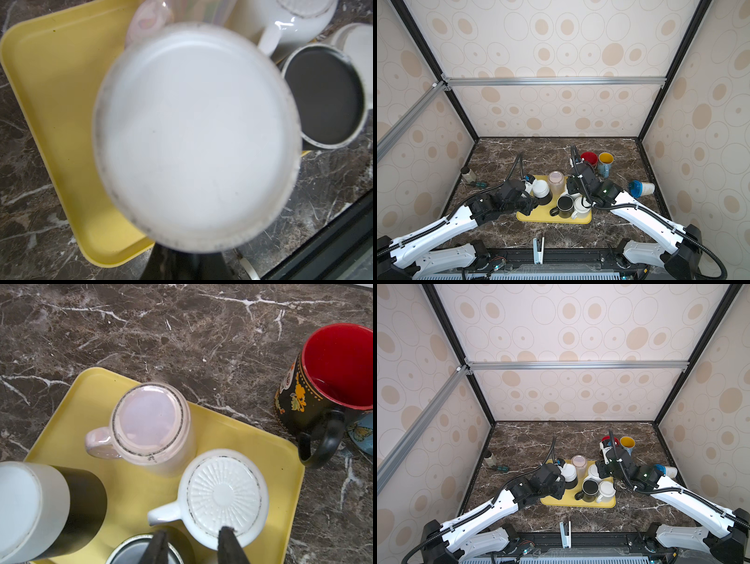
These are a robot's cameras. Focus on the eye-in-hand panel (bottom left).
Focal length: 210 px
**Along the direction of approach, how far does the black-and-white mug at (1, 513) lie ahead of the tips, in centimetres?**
I'd say 4.9 cm.

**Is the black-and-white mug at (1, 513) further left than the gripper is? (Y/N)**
Y

